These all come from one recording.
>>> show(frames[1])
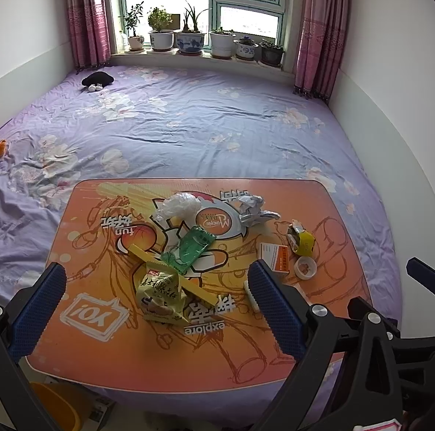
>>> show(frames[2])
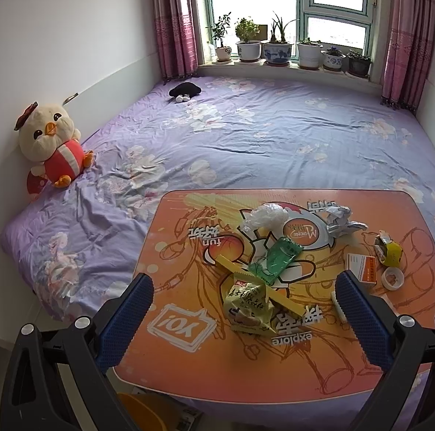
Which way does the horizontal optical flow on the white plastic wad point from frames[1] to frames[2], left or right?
Right
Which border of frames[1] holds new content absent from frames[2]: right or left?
Right
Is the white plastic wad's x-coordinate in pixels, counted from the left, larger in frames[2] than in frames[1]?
Yes
